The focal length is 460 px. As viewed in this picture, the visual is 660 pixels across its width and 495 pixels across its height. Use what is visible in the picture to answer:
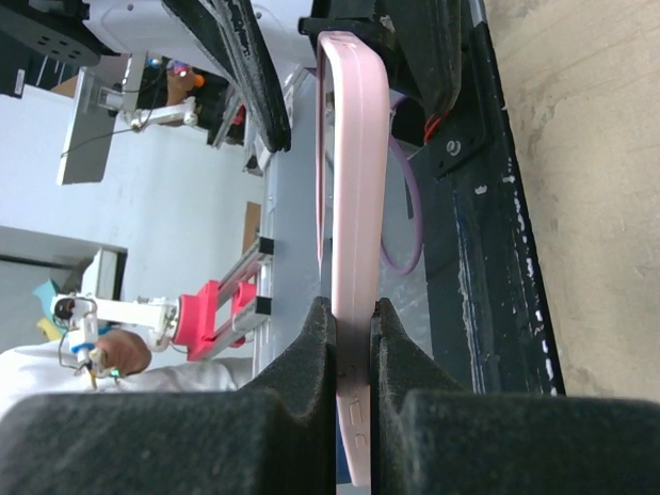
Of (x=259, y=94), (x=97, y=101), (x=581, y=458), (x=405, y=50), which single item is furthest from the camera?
(x=97, y=101)

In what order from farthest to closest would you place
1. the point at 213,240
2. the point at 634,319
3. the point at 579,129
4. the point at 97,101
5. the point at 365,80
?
the point at 213,240, the point at 97,101, the point at 579,129, the point at 634,319, the point at 365,80

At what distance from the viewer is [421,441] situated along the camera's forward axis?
0.106 ft

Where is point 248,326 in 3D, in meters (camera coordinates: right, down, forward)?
(-0.144, 0.143, 0.842)

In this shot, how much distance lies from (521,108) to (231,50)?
28.4 cm

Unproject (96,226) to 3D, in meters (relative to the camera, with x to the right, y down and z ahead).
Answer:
(-1.248, -0.110, 2.560)

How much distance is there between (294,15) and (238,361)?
876 millimetres

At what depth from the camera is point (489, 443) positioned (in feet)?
0.103

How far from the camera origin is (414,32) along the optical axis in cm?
15.2

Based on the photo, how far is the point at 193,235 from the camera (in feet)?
9.092

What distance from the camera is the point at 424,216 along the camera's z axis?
434mm

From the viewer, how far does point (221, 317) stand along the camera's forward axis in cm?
100.4

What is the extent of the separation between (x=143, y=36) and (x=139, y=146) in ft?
8.564

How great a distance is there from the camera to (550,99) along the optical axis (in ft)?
1.092

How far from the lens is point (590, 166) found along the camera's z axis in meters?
0.292

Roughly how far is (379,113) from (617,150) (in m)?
0.247

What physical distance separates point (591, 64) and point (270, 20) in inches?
9.41

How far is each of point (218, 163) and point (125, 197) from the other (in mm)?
596

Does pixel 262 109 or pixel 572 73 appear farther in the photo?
pixel 572 73

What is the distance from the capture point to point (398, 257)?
1.525ft

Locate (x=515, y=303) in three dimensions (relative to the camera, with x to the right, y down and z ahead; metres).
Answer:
(0.133, 0.040, 0.322)

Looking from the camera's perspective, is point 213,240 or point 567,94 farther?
point 213,240

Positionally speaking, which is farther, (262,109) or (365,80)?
(262,109)
